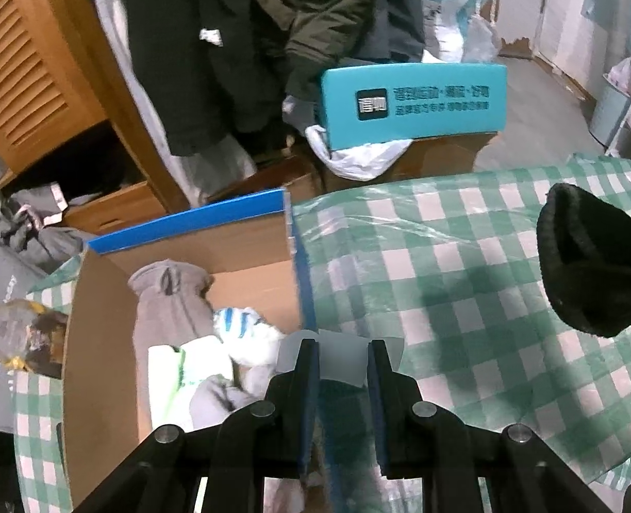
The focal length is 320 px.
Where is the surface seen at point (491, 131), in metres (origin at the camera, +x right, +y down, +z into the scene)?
(0.330, -0.243, 0.501)

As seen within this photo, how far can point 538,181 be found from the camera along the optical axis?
351 mm

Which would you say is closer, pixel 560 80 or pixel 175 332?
pixel 175 332

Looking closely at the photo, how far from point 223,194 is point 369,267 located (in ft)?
1.883

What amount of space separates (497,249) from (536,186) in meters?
0.128

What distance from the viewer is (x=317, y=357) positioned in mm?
120

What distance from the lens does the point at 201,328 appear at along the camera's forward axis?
0.959 feet

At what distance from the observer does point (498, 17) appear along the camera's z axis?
1.096 metres

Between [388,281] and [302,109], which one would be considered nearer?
[388,281]

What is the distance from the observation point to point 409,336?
0.282m

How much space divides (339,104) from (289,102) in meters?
0.165

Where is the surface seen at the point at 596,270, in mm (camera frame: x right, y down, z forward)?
(100, 4, 79)

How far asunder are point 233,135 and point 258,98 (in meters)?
0.301

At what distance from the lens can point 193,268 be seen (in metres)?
0.310

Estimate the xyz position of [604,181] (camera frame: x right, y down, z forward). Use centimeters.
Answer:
(46.0, -12.8, 33.7)

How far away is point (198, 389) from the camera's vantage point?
0.746ft

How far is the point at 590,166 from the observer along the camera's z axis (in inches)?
13.66

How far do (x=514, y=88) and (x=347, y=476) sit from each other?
159.9 cm

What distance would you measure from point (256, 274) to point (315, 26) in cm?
36.4

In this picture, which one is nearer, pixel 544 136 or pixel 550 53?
pixel 544 136

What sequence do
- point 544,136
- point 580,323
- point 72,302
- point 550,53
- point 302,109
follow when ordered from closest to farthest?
point 580,323 < point 72,302 < point 302,109 < point 544,136 < point 550,53

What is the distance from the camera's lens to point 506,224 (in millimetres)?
340

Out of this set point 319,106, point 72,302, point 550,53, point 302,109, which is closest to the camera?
point 72,302
